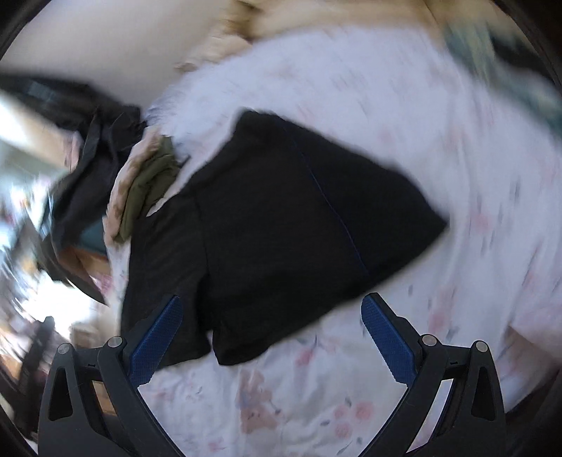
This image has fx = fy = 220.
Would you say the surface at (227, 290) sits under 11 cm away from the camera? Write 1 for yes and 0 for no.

0

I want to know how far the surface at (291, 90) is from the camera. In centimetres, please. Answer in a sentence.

The distance from the camera to the surface at (291, 90) is 31.3 cm.

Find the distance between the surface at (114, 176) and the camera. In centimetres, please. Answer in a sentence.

The surface at (114, 176) appears at a camera distance of 67.8 cm.

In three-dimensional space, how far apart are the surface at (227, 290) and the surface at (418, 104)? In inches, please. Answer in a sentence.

The distance of the surface at (227, 290) from the surface at (418, 104) is about 12.5 in.

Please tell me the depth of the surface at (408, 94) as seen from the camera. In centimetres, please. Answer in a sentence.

The surface at (408, 94) is at a depth of 18.6 cm.

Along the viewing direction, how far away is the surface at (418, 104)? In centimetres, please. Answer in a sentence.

The depth of the surface at (418, 104) is 17.5 cm.

